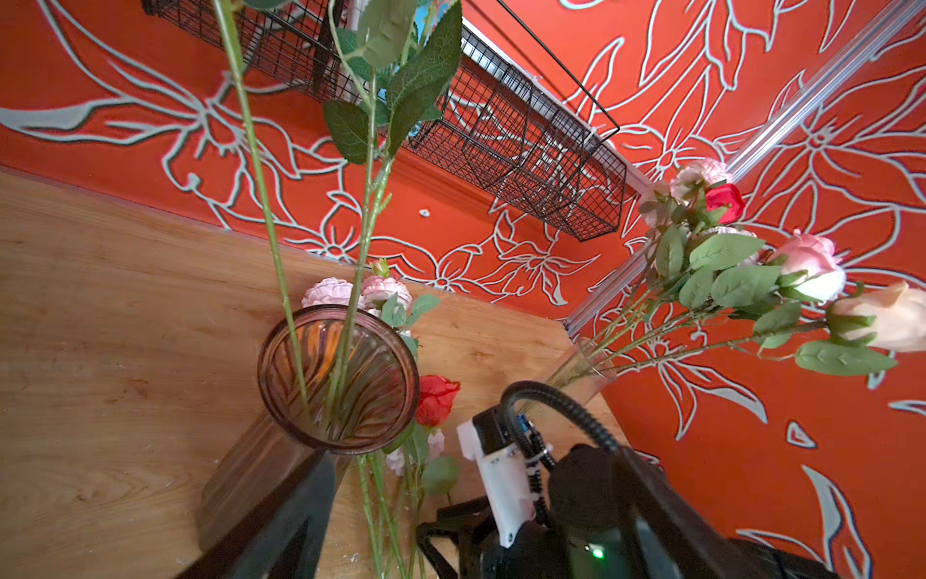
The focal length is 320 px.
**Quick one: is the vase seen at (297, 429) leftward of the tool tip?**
yes

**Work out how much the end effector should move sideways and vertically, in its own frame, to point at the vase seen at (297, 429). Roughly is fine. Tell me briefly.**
It's 9 cm left and 5 cm down.

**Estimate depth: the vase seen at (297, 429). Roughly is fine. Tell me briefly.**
Depth: 16 cm.

